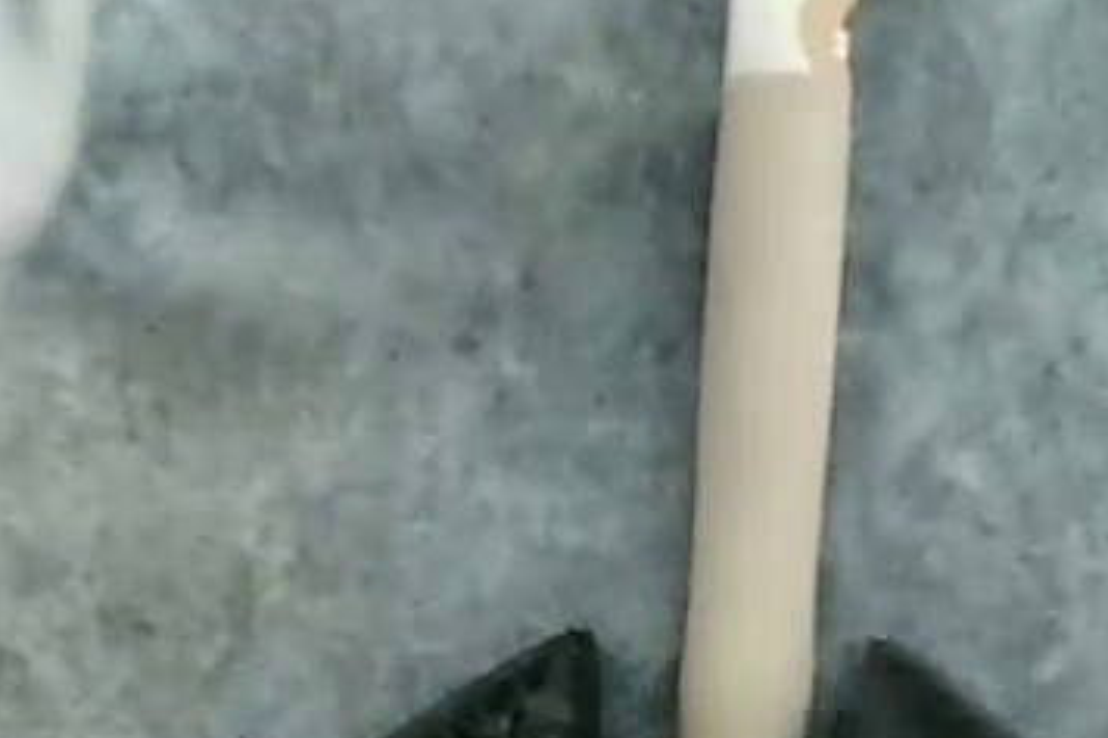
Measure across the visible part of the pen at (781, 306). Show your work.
Physical span ≈ 1.1 cm
Edge pixels: (703, 301), (834, 311)
Span in the image = √((834 - 703)² + (311 - 301)²) = 131 px
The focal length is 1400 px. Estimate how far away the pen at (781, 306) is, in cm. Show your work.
Depth = focal length × physical span / span in the image = 1400 × 1.1 / 131 = 11.8 cm
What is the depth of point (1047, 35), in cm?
13.0
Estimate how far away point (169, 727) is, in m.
0.11
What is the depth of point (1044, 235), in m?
0.13
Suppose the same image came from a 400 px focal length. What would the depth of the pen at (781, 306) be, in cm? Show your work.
Depth = focal length × physical span / span in the image = 400 × 1.1 / 131 = 3.4 cm
